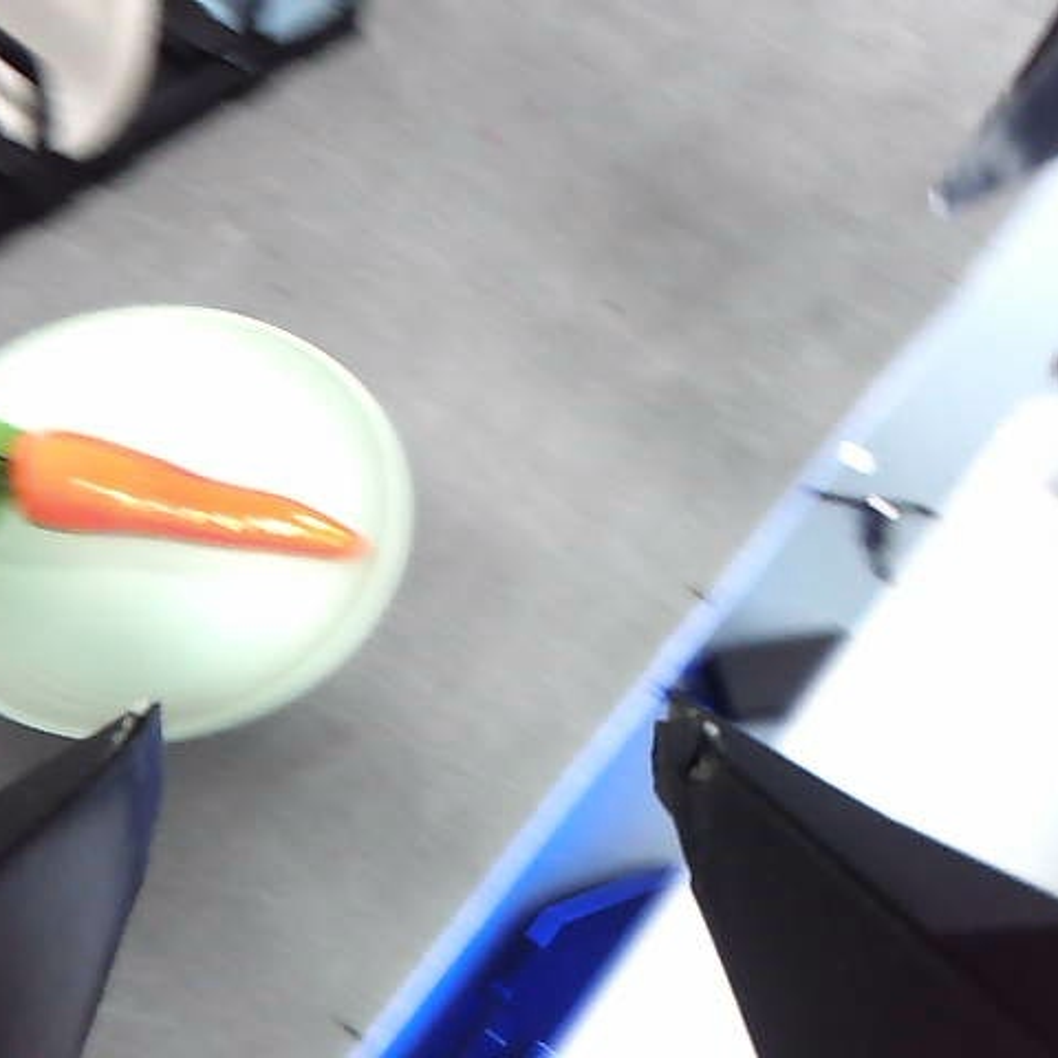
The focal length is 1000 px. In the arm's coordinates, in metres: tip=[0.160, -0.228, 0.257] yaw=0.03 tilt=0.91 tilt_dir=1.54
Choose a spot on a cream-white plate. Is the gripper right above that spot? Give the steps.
Cream-white plate: at (60, 629)
Where the gripper would land: (365, 990)
Error right in the image ≈ -0.124 m
Error up in the image ≈ 0.130 m
Image right, in the arm's axes = (cos(yaw), sin(yaw)) = (cos(0.03), sin(0.03)) = (1.000, 0.030)
Image up, in the arm's axes = (-sin(yaw), cos(yaw)) = (-0.030, 1.000)
Move = error right × image right + error up × image up = -0.124 × (1.000, 0.030) + 0.130 × (-0.030, 1.000) = (-0.128, 0.126) m
New position = tip + move = (0.160, -0.228) + (-0.128, 0.126) = (0.032, -0.102) m
Distance to move = √((-0.128)² + 0.126²) = 0.180 m
Lined up (within 0.02 m)? 0.180 ≥ 0.02, so no
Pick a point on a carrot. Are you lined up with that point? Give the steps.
Carrot: at (76, 483)
Where the gripper would land: (365, 990)
Error right in the image ≈ -0.120 m
Error up in the image ≈ 0.181 m
Image right, in the arm's axes = (cos(yaw), sin(yaw)) = (cos(0.03), sin(0.03)) = (1.000, 0.030)
Image up, in the arm's axes = (-sin(yaw), cos(yaw)) = (-0.030, 1.000)
Move = error right × image right + error up × image up = -0.120 × (1.000, 0.030) + 0.181 × (-0.030, 1.000) = (-0.125, 0.177) m
New position = tip + move = (0.160, -0.228) + (-0.125, 0.177) = (0.035, -0.051) m
Distance to move = √((-0.125)² + 0.177²) = 0.217 m
Lined up (within 0.02 m)? 0.217 ≥ 0.02, so no
